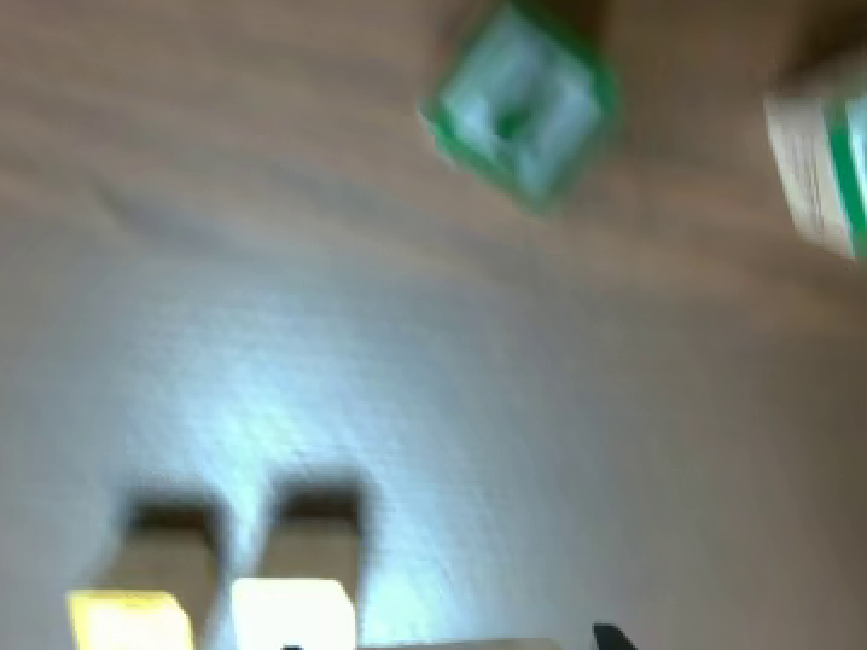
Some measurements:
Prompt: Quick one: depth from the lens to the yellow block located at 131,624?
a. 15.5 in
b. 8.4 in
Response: b

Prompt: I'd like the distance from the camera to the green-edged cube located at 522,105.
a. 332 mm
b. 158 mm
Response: b

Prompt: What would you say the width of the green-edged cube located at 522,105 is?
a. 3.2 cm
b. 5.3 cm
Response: a

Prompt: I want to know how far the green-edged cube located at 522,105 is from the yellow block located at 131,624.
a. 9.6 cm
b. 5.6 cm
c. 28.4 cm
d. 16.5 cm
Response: d

